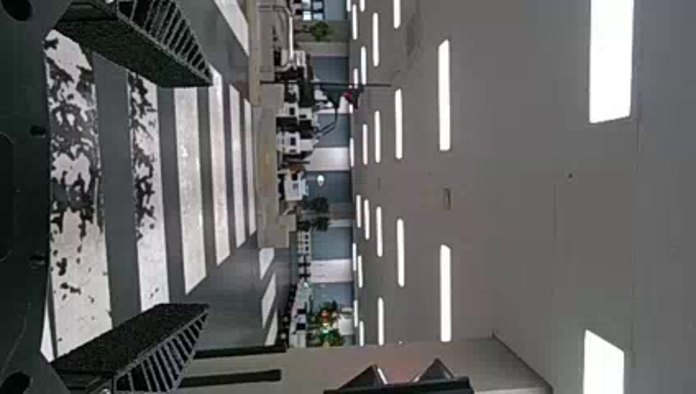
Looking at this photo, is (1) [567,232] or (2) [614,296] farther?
(1) [567,232]

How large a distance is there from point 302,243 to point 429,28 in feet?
41.897

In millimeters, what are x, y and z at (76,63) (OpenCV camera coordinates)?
(-1363, -664, 1767)

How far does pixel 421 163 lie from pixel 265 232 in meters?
3.278

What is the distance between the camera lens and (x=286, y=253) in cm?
1208.1

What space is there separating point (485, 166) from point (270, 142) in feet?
16.733

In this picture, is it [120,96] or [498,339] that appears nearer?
[120,96]

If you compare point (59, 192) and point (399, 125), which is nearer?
point (59, 192)

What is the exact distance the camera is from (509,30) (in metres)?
2.808

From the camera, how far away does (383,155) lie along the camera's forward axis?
878.6cm

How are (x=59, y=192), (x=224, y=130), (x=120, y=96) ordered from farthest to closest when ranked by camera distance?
1. (x=224, y=130)
2. (x=120, y=96)
3. (x=59, y=192)

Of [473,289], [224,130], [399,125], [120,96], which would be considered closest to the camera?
[120,96]

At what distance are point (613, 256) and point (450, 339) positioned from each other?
9.281 feet

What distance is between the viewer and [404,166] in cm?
647.9

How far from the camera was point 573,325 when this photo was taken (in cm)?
217.3

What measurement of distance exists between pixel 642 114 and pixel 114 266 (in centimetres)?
288.7

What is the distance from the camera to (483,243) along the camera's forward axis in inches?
133.19

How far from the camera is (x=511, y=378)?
2534mm

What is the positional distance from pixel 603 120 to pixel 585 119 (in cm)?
13.0

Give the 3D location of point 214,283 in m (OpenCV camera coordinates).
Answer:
(-1.487, 0.977, 3.940)

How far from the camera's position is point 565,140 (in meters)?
2.193

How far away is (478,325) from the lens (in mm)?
3538

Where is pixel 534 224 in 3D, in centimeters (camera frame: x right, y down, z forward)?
(134.4, 20.8, 255.9)
